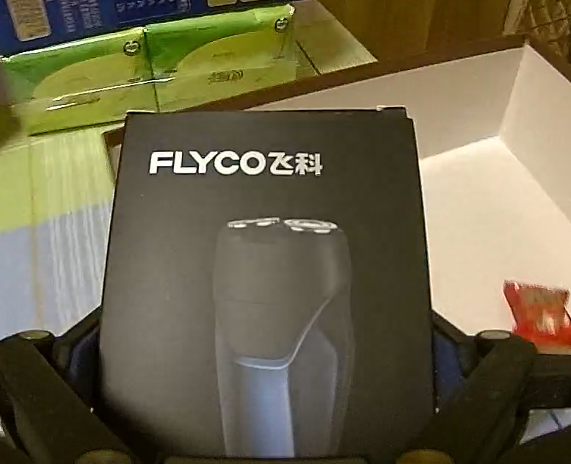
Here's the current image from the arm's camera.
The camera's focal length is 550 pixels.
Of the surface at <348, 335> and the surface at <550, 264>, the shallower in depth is the surface at <348, 335>.
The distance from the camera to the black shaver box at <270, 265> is 4.8 inches.
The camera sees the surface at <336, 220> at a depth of 5.0 inches.
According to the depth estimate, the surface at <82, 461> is 2.5 inches from the camera.
